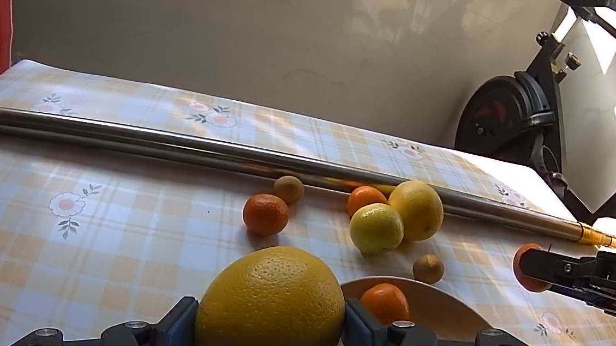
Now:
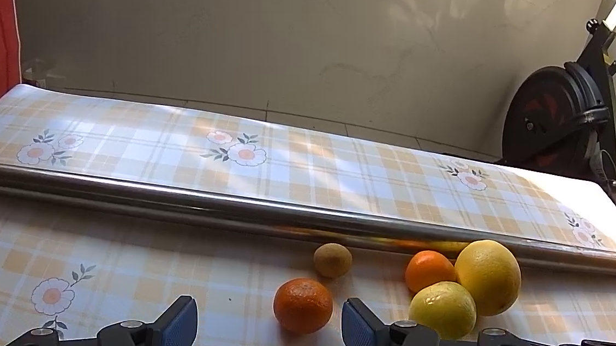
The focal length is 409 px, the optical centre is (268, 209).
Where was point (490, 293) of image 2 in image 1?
[415, 215]
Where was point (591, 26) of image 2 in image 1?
[540, 39]
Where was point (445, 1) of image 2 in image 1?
[407, 16]
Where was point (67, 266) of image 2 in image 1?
[78, 185]
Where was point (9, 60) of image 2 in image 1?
[2, 46]
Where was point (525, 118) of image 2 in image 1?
[476, 123]
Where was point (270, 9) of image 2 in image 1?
[240, 16]
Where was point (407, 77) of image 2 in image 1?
[365, 84]
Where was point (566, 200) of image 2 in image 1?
[498, 176]
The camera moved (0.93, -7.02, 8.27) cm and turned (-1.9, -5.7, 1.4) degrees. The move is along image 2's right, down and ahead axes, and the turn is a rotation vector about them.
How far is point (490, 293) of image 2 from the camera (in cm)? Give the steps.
Same point in image 1: (415, 215)
Lens distortion: too large to triangulate
Estimated depth ~ 26.5 cm
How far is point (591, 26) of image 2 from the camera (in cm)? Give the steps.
Same point in image 1: (540, 39)
Lens distortion: too large to triangulate
Estimated depth ~ 86.3 cm
